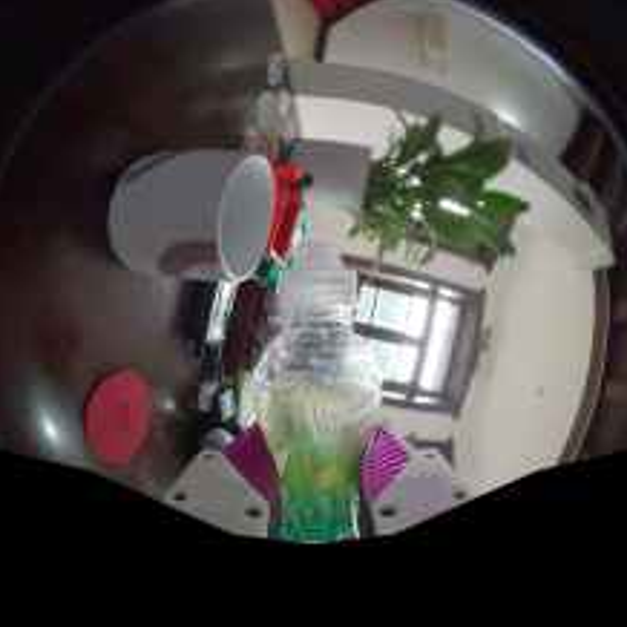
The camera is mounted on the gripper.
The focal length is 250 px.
> Find a white cup and give the pixel.
[199, 205]
